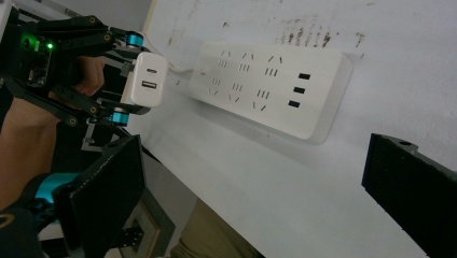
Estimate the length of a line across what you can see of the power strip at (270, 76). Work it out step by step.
Physical span ≈ 8.3 cm
Endpoints: (254, 119), (282, 46)
Span in the image = √((282 - 254)² + (119 - 46)²) = 78 px
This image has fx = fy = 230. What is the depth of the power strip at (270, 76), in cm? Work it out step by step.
Distance = focal length × physical span / span in the image = 230 × 8.3 / 78 = 24.5 cm
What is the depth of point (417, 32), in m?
0.189
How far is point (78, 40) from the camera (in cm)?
22.3
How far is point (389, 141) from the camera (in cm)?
8.3
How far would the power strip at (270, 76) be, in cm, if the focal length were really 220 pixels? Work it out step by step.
Distance = focal length × physical span / span in the image = 220 × 8.3 / 78 = 23.4 cm
